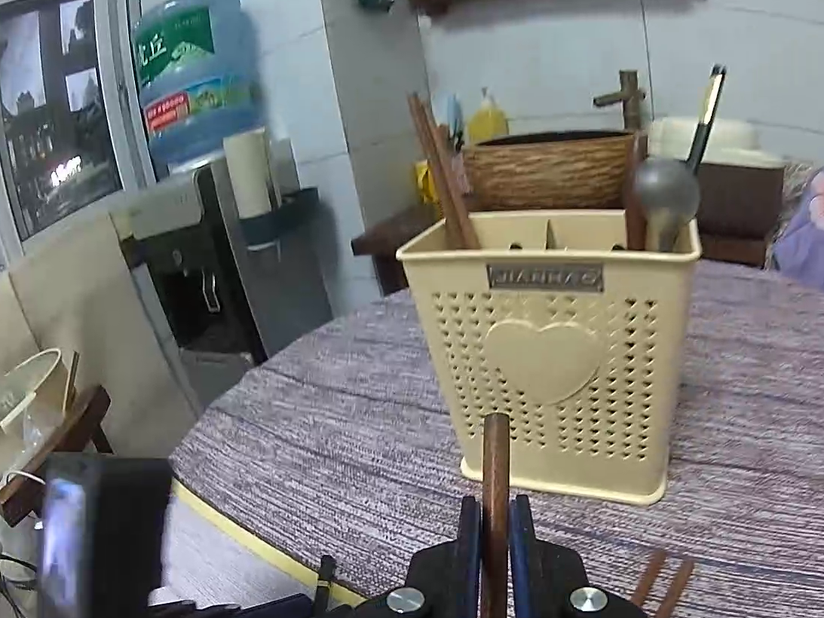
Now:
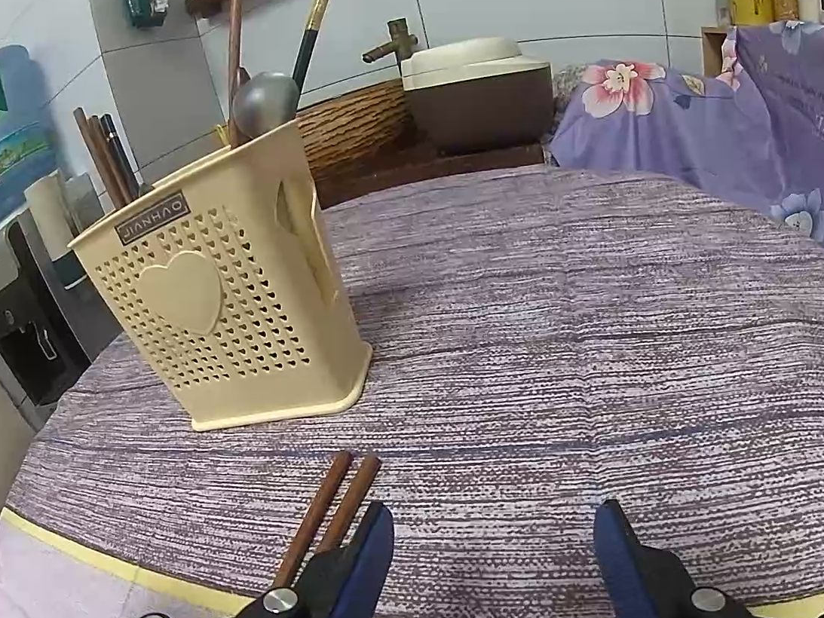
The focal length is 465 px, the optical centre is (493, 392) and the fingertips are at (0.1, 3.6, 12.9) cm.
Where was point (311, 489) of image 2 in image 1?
[623, 579]
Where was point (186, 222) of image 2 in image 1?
[592, 298]
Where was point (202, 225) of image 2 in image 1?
[610, 309]
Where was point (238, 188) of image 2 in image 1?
[673, 292]
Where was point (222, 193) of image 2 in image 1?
[652, 289]
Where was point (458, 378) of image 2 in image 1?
[754, 499]
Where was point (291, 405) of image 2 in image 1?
[596, 487]
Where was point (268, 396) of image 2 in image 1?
[577, 472]
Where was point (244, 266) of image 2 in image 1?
[635, 361]
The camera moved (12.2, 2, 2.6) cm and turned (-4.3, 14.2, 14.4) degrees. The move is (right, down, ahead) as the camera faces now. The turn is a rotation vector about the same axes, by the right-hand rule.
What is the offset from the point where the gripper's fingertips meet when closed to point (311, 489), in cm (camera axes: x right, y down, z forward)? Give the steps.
Same point in image 1: (623, 579)
Lens distortion: too large to triangulate
Depth by eye ≈ 21.5 cm
Right of the camera ≈ -9.1 cm
Down from the camera ≈ 4.8 cm
Offset = (right, down, depth) − fingertips = (-9.1, 4.8, 21.5) − (0.1, 3.6, 12.9) = (-9.2, 1.2, 8.6) cm
If I closed now, would that point be between the fingertips? no
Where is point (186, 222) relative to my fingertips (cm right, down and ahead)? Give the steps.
Same point in image 1: (592, 298)
Lens distortion: too large to triangulate
Depth by eye ≈ 16.8 cm
Right of the camera ≈ -14.1 cm
Down from the camera ≈ -7.8 cm
Offset = (right, down, depth) − fingertips = (-14.1, -7.8, 16.8) − (0.1, 3.6, 12.9) = (-14.2, -11.4, 3.9) cm
If I closed now, would that point be between the fingertips? no
